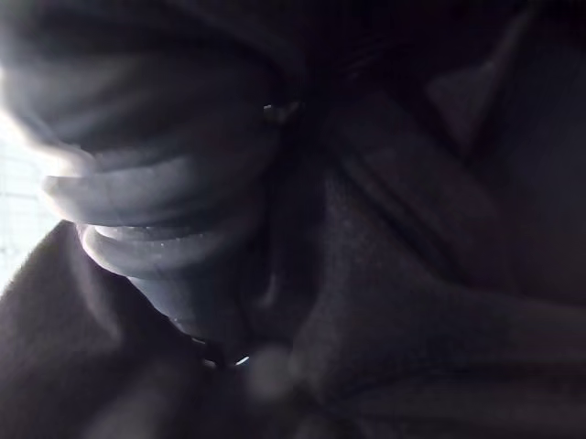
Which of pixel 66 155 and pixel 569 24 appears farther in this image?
pixel 569 24

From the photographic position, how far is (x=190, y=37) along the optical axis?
47mm

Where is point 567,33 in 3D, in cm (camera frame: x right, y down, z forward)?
(7.5, -5.4, 7.2)

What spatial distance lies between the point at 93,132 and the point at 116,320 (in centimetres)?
4.9

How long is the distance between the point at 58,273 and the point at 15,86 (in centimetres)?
5.0

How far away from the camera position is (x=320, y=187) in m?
0.064

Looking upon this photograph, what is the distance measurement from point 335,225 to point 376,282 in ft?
0.049

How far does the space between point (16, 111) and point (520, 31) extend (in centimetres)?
11.7

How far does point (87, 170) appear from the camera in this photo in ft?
0.172

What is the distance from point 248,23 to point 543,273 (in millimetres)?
91

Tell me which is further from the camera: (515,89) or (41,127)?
(515,89)

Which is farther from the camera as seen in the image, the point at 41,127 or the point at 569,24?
the point at 569,24

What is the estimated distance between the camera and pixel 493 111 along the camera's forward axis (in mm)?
76

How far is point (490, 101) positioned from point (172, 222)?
0.290ft

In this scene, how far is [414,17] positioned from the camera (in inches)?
2.68

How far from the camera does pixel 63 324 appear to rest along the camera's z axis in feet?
0.225

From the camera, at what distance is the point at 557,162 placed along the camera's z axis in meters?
0.078

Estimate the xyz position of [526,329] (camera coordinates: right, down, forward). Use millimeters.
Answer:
(47, 19, 54)

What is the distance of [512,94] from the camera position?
0.249ft

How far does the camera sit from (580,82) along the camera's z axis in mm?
74

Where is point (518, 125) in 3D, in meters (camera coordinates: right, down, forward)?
(0.064, -0.029, 0.077)
